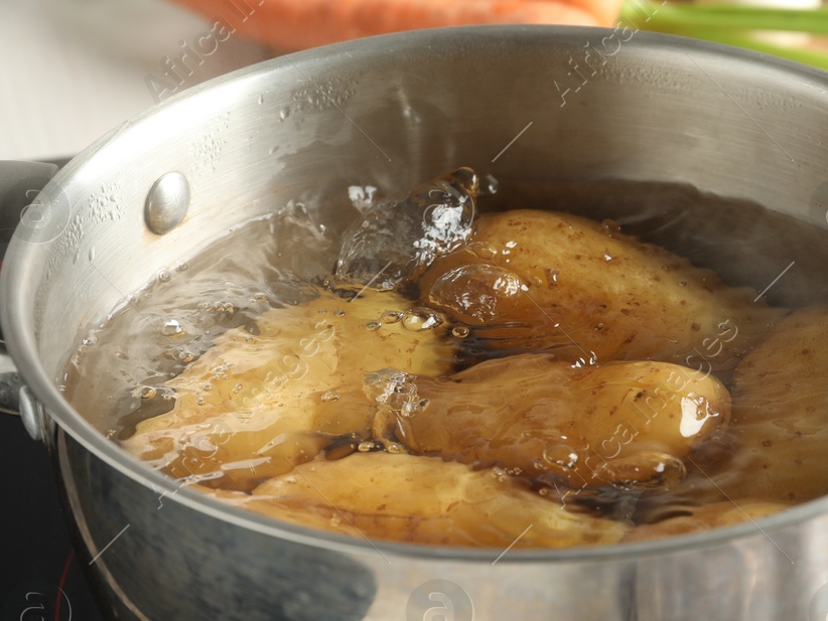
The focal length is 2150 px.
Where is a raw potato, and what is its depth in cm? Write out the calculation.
Location: (423, 505)
Opposite edges: (223, 495), (623, 527)
Size in pixels = sqrt((623 - 223)^2 + (527 - 495)^2) = 401 px
True size: about 9.1 cm
Distance = focal length * true size / size in pixels = 2150 * 9.1 / 401 = 48.8 cm
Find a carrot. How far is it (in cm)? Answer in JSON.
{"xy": [335, 6], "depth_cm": 82.3}
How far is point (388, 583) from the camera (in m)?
0.42
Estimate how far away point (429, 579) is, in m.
0.42
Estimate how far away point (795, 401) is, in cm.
53.0
